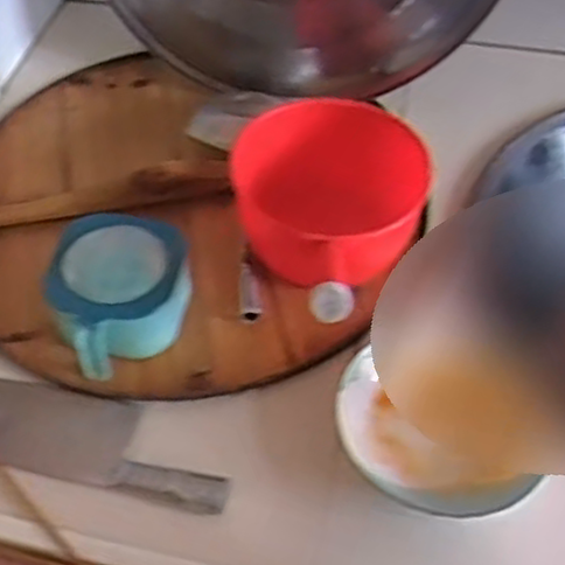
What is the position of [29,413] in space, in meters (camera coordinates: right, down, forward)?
(-0.235, 0.122, 0.768)

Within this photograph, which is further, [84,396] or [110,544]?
[84,396]

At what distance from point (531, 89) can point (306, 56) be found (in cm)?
27.8

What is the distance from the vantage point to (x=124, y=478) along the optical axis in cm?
72.4

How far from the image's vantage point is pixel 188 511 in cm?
70.5

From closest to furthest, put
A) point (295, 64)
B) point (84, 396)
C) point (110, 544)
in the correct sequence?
point (110, 544)
point (84, 396)
point (295, 64)

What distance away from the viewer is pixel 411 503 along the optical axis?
68.7 centimetres

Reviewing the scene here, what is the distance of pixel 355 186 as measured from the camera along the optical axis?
2.831 ft

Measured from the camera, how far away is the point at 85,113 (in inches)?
40.21

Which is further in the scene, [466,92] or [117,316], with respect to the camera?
[466,92]

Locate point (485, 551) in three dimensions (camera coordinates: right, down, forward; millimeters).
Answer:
(171, 228, 725)

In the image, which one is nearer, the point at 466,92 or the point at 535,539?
the point at 535,539

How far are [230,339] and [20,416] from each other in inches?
8.35

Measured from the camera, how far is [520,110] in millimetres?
1019

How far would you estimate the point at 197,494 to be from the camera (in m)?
0.709

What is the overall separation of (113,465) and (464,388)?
0.321 meters

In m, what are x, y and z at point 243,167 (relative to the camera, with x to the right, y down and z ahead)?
(-0.040, -0.118, 0.853)

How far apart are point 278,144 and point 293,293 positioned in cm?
15.3

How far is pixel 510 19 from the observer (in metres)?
0.984

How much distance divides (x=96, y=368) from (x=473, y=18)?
58.2cm

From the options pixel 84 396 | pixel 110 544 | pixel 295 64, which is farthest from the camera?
pixel 295 64

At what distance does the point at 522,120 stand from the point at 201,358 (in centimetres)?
51.3

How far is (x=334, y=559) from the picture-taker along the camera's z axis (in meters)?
0.716
